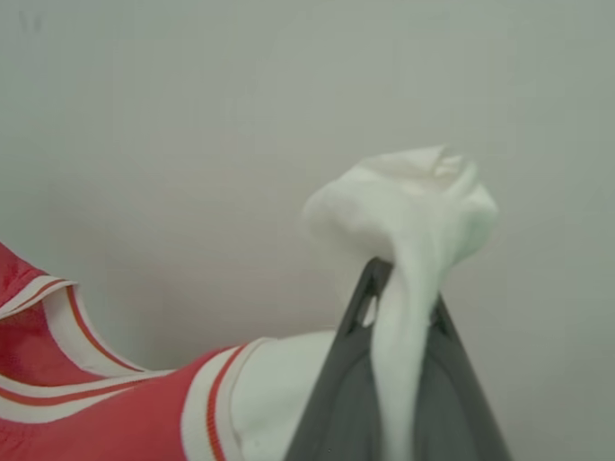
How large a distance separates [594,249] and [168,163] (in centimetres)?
26.9

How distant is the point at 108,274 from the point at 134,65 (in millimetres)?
182

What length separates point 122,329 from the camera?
16.69 inches

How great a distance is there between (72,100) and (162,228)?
0.326ft

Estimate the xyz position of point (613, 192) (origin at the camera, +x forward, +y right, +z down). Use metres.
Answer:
(0.201, 0.156, -0.020)

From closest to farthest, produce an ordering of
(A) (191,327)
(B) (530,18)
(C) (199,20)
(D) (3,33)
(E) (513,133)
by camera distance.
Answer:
1. (B) (530,18)
2. (E) (513,133)
3. (C) (199,20)
4. (D) (3,33)
5. (A) (191,327)

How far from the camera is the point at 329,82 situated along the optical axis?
0.238 meters

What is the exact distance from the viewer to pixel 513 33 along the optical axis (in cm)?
19.1

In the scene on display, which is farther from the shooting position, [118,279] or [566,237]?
[118,279]

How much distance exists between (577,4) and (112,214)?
1.075 ft

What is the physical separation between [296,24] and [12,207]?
0.300 metres

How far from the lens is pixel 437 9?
201mm

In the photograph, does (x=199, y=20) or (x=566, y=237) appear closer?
(x=566, y=237)

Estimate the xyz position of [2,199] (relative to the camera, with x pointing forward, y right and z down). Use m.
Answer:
(0.401, -0.247, -0.025)

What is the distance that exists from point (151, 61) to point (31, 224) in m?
0.204

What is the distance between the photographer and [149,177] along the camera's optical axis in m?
0.322

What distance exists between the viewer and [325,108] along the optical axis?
0.246 metres

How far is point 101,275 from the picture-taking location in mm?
395

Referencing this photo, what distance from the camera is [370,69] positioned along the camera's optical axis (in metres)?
0.226

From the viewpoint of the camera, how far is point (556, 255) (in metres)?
0.228

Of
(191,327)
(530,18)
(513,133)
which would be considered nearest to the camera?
(530,18)

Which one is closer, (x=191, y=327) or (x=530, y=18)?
(x=530, y=18)

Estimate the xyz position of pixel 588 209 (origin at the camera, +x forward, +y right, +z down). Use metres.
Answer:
(0.209, 0.147, -0.012)
